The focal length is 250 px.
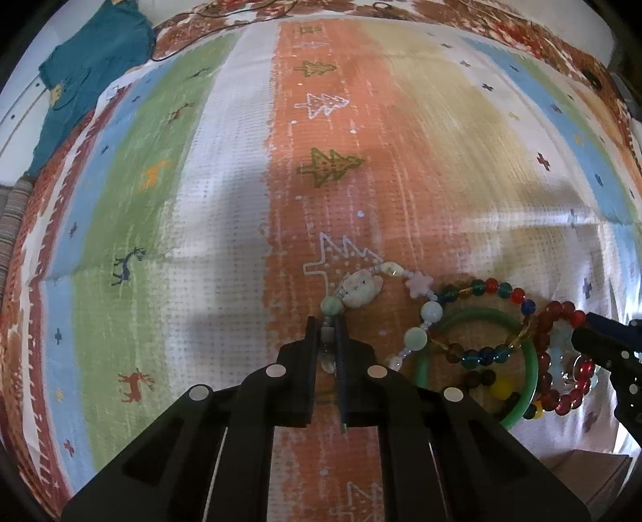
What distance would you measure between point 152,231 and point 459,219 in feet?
0.646

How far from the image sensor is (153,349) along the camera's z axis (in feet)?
0.371

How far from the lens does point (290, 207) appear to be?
0.451 ft

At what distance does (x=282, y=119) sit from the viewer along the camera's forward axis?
0.531 ft

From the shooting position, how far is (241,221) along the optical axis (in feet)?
0.443

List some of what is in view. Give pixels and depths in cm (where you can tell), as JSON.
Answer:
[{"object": "striped patterned cloth", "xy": [225, 201], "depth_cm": 14.0}, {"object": "pastel charm-bead bracelet", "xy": [361, 287]}]

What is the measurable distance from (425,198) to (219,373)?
0.151m

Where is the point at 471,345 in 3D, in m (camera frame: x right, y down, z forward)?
(0.079, 0.043, 0.111)

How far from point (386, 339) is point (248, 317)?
7.0 centimetres

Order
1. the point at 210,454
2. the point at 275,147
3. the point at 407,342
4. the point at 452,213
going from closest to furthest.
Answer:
the point at 210,454, the point at 407,342, the point at 452,213, the point at 275,147

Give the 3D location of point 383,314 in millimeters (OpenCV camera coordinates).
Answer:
(29, 25, 120)

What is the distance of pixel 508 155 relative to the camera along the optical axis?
5.61 inches

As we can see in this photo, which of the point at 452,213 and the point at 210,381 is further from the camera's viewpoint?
the point at 452,213

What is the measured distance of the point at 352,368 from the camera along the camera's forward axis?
3.01 inches

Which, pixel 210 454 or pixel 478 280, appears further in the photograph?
pixel 478 280

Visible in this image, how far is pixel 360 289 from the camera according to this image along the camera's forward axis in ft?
0.404

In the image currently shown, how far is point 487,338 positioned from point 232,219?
0.527 feet

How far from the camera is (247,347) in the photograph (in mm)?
114
